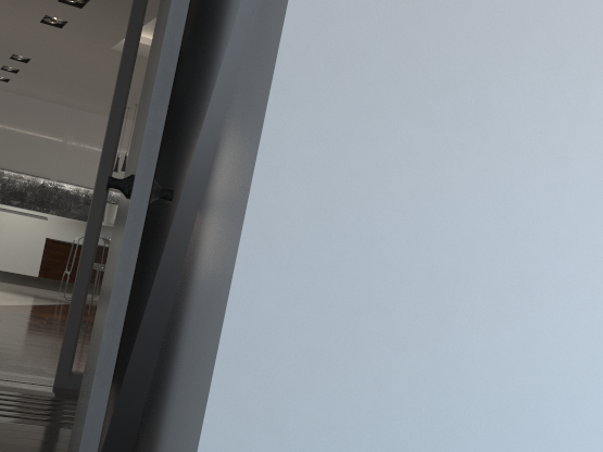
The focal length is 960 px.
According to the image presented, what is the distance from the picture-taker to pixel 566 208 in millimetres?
1834

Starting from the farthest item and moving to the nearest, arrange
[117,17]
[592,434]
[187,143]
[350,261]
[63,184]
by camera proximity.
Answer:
[63,184], [117,17], [187,143], [592,434], [350,261]

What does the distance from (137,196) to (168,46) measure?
0.35m

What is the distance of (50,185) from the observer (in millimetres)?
13747

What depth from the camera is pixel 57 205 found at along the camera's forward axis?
13.8 m

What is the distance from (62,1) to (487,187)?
20.4 feet

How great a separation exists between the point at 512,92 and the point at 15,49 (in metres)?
8.77

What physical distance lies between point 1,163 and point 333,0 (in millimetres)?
12156

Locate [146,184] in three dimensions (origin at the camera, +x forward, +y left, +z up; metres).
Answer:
(2.24, 0.35, 0.09)

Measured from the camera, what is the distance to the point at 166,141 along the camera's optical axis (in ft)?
9.70

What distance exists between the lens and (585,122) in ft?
6.05

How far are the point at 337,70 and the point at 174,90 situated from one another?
1.39 meters

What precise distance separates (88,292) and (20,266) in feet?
26.6

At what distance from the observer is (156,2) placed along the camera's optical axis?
537cm

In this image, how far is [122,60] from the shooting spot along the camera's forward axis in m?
5.29

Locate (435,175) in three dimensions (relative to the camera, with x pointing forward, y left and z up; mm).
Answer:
(1771, -249, 94)

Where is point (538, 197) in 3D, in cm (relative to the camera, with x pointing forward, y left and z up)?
(182, -46, 6)

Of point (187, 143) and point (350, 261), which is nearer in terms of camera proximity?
point (350, 261)

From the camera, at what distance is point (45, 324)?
8.46 m

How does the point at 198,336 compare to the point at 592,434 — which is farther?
the point at 198,336

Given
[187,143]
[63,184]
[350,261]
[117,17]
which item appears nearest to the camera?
[350,261]

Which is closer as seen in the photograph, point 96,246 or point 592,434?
point 592,434

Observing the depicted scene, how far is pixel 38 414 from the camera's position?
4360 millimetres
